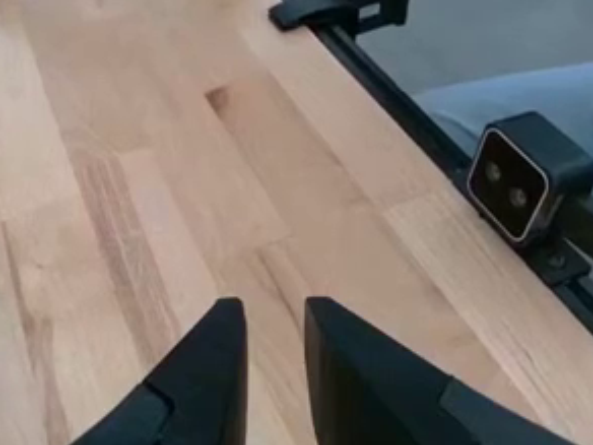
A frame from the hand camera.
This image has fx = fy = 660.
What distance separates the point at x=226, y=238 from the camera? approx. 33 cm
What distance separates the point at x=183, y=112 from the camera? approx. 40 cm
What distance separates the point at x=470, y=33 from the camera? approx. 180 cm
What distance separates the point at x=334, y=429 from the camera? approx. 9 cm
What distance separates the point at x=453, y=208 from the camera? approx. 34 cm
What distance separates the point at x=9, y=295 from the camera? approx. 31 cm
